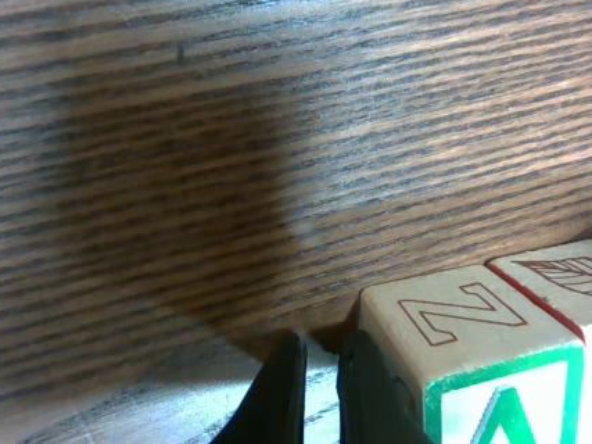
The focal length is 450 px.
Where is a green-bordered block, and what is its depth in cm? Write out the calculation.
Position in the image: (483, 355)
Edges: (386, 355), (582, 355)
Span in pixels = 582 − 386 = 196 px
True span ≈ 3.2 cm
Distance from the camera = focal length × true span / span in pixels = 450 × 3.2 / 196 = 7.3 cm
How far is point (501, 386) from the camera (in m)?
0.07
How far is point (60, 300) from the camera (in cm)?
8.2
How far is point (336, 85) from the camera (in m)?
0.08
